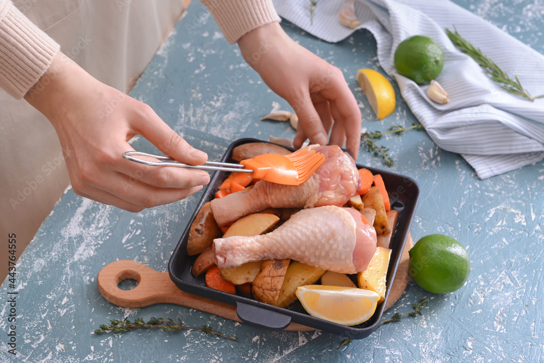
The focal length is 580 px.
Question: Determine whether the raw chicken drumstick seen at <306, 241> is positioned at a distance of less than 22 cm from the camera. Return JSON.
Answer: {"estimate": false}

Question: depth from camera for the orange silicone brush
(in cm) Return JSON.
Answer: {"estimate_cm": 54.1}

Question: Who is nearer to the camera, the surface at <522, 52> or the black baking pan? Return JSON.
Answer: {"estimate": "black baking pan"}

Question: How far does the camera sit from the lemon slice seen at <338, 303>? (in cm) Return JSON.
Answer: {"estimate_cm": 49.8}

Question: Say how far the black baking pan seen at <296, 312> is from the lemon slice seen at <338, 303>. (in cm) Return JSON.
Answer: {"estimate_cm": 3.6}

